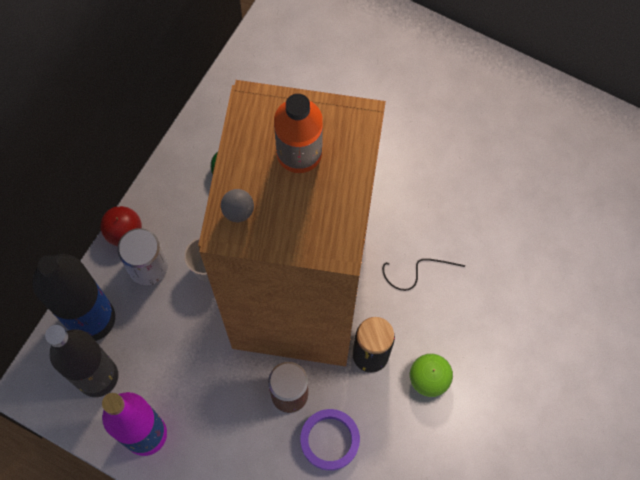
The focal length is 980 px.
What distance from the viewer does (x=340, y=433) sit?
1713mm

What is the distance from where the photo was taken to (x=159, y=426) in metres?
1.624

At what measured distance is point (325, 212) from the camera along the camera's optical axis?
1.277 metres

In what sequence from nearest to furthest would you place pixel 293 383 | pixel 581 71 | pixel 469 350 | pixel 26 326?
1. pixel 293 383
2. pixel 469 350
3. pixel 581 71
4. pixel 26 326

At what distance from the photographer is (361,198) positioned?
128.4 cm

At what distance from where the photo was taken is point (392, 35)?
1.983 meters

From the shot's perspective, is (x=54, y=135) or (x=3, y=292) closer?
(x=54, y=135)

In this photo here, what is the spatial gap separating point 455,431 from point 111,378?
607 mm

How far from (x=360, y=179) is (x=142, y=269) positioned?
0.569 metres

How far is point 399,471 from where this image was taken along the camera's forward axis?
1.691 metres

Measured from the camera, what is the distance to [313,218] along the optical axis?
127.4cm

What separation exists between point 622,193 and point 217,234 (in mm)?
936

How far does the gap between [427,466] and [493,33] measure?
865 millimetres

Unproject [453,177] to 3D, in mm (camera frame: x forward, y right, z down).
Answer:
(1879, 256, -120)

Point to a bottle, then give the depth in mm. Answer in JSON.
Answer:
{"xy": [133, 423], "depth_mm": 1500}

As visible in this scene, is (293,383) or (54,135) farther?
(54,135)

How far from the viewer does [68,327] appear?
1.680m

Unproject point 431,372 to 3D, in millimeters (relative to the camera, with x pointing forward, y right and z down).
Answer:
(1679, 191, 227)
